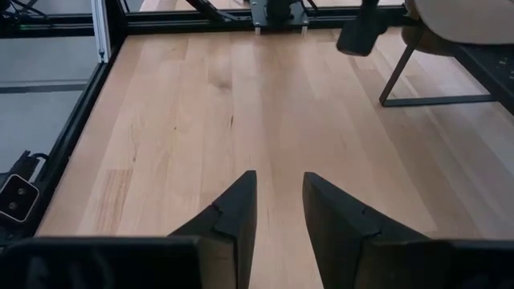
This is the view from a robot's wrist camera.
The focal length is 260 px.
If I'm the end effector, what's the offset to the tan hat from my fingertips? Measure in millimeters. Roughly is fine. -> right 216 mm; up 83 mm; forward 208 mm
